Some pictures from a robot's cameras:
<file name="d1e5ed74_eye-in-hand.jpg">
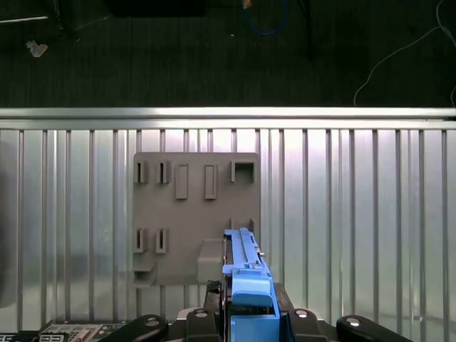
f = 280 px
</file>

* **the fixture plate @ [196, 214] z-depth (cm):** 45.9
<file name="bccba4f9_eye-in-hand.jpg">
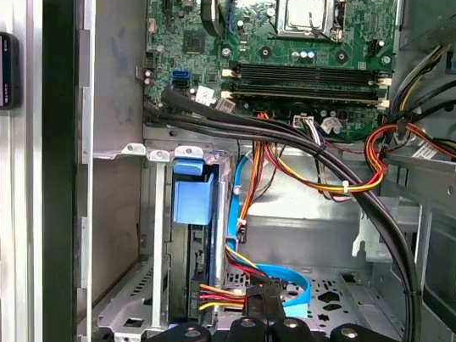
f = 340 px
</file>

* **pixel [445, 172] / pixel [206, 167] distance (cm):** 16.1
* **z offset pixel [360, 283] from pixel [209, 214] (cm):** 13.8
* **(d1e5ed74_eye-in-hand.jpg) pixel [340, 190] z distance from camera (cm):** 47.5
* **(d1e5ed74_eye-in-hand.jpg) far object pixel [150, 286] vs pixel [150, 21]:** pixel [150, 21]
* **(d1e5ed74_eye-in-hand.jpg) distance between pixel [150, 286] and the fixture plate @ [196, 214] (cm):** 14.4
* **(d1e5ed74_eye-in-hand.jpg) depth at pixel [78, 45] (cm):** 129.8
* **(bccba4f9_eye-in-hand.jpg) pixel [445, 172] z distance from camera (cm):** 21.8
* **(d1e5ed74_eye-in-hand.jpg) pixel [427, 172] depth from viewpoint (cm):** 47.7
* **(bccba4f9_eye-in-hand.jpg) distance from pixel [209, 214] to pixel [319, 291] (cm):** 17.9
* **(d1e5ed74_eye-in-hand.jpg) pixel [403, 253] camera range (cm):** 47.5
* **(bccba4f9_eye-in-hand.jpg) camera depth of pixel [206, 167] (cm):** 22.0
